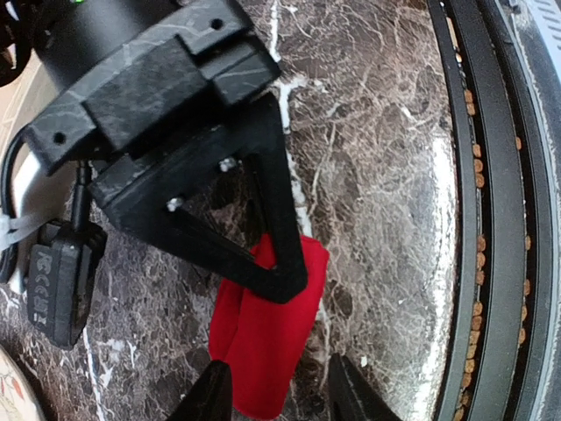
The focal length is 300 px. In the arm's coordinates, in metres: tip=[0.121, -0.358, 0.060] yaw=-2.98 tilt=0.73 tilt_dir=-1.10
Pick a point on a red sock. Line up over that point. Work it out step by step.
Red sock: pixel (264, 335)
Going straight down, the gripper lands at: (300, 349)
Error right in the image ≈ -0.015 m
Error up in the image ≈ 0.008 m
Image right, in the arm's axes = (cos(yaw), sin(yaw)) = (cos(-2.98), sin(-2.98)) = (-0.987, -0.161)
Image up, in the arm's axes = (-sin(yaw), cos(yaw)) = (0.161, -0.987)
Move = error right × image right + error up × image up = -0.015 × (-0.987, -0.161) + 0.008 × (0.161, -0.987) = (0.016, -0.005) m
New position = tip + move = (0.121, -0.358) + (0.016, -0.005) = (0.137, -0.363) m
Distance to move = √(0.016² + (-0.005)²) = 0.017 m
Lined up already (within 0.02 m)? 0.017 < 0.02, so yes
